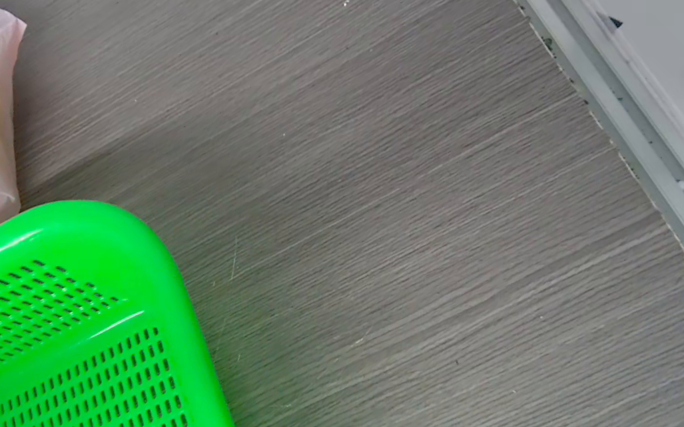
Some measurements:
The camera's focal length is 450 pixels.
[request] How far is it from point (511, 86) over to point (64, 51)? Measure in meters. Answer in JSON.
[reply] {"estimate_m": 0.363}
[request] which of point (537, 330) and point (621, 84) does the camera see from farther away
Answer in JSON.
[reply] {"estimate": "point (621, 84)"}
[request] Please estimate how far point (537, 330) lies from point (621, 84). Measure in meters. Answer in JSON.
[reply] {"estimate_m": 0.174}
